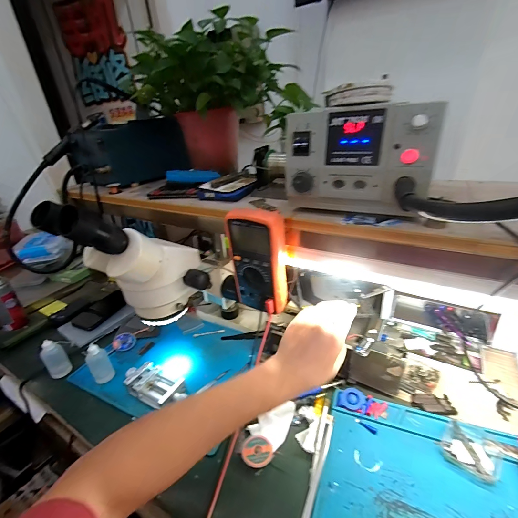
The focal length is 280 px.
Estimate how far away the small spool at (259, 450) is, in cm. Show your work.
Edge pixels: (257, 435), (257, 469)
True size ≈ 4.9 cm
Apparent size = 469 − 435 = 34 px
Depth = focal length × true size / apparent size = 280 × 4.9 / 34 = 40.4 cm
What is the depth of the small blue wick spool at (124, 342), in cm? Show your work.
Edge pixels: (112, 342), (136, 342)
True size ≈ 5.4 cm
Apparent size = 136 − 112 = 24 px
Depth = focal length × true size / apparent size = 280 × 5.4 / 24 = 63.0 cm
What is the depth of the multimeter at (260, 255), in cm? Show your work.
Edge pixels: (253, 208), (261, 311)
True size ≈ 16.9 cm
Apparent size = √((261 − 253)² + (311 − 208)²) = 103 px
Depth = focal length × true size / apparent size = 280 × 16.9 / 103 = 45.9 cm
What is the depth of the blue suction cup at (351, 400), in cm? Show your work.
Edge pixels: (336, 399), (366, 399)
True size ≈ 4.9 cm
Apparent size = 366 − 336 = 30 px
Depth = focal length × true size / apparent size = 280 × 4.9 / 30 = 45.7 cm
